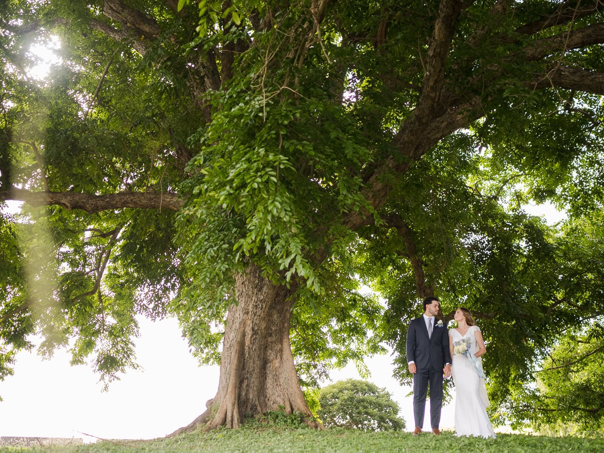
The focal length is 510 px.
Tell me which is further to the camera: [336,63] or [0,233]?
[0,233]

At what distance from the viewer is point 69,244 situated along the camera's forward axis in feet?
49.7

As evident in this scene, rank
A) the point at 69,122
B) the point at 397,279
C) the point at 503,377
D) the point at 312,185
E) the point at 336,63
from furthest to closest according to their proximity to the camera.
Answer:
the point at 397,279, the point at 503,377, the point at 69,122, the point at 336,63, the point at 312,185

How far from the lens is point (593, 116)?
13.1m

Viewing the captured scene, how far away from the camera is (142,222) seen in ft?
43.5

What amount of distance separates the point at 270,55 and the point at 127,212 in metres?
9.13

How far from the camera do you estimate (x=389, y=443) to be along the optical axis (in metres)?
6.39

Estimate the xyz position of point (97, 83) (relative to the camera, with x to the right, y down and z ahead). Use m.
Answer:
(-5.26, -3.68, 12.97)

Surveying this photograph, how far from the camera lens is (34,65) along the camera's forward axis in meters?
11.1

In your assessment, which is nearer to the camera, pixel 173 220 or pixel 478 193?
pixel 173 220

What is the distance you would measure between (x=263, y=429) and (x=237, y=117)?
517 cm

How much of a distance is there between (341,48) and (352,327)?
38.4ft

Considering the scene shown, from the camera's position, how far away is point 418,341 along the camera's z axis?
7661 millimetres

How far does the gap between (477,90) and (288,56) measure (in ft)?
11.9

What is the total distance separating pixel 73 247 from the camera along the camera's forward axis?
15458mm

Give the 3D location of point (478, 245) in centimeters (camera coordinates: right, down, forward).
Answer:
(494, 54, 1417)

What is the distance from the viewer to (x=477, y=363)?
23.7 feet

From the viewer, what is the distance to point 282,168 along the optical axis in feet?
19.7

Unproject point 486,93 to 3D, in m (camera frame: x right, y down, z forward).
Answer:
(2.95, -2.11, 8.06)

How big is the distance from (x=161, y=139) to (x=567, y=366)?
15.8m

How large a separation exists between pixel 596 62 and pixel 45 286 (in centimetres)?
1538

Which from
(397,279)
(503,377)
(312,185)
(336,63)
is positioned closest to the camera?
(312,185)

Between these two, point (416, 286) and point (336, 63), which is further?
point (416, 286)
